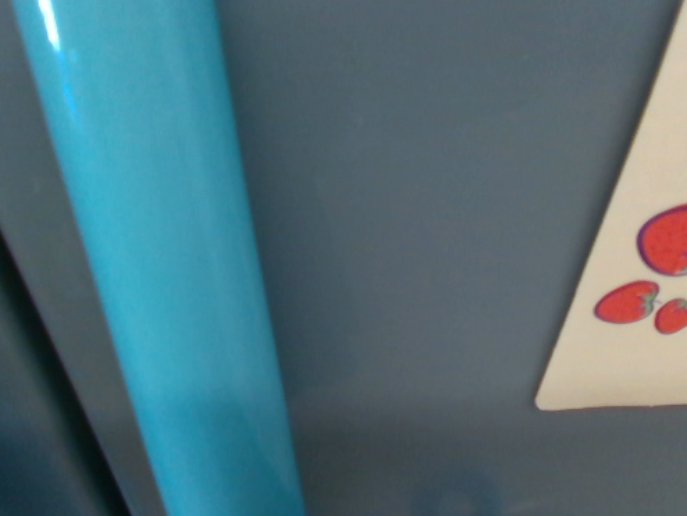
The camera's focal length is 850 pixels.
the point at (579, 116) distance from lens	0.122 metres
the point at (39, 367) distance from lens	0.131 metres
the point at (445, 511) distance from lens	0.169 metres
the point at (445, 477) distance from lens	0.163 metres
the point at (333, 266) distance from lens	0.129 metres
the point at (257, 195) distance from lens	0.120 metres
